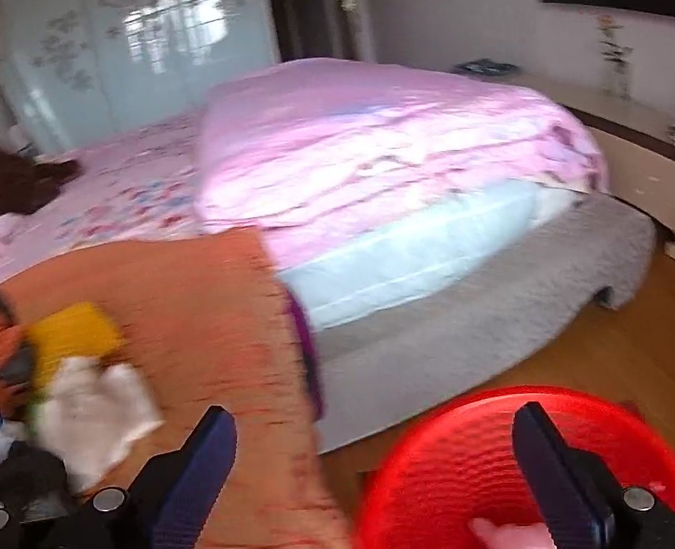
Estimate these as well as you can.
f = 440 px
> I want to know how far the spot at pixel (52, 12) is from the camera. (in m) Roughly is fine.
It's 2.54 m away.
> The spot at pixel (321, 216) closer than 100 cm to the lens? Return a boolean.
true
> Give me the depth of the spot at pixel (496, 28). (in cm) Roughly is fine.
It's about 223 cm away.
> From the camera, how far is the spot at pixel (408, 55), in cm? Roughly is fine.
I'd estimate 337 cm.
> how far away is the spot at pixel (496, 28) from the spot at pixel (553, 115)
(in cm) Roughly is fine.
Estimated: 186 cm.
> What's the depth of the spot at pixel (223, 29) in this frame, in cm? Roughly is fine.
Approximately 315 cm.
